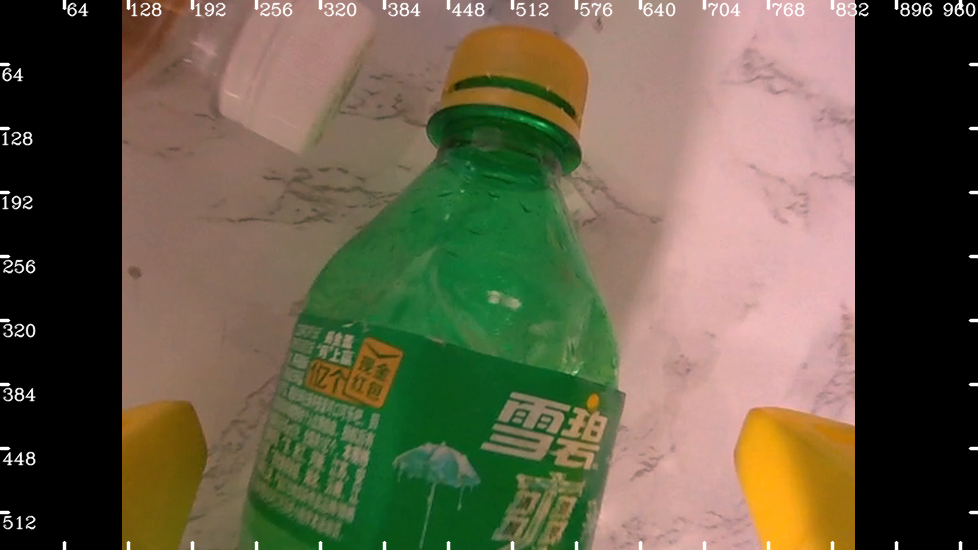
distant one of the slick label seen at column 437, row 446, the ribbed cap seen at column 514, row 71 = The ribbed cap
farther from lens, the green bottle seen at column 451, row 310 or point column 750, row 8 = Point column 750, row 8
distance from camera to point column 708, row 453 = 0.16 meters
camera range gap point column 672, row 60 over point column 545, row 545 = 0.09 meters
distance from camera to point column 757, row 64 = 0.18 meters
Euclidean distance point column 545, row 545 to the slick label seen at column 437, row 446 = 0.02 meters
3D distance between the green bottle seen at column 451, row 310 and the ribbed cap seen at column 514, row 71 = 0.05 meters
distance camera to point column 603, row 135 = 0.15 meters
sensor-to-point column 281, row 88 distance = 0.09 meters
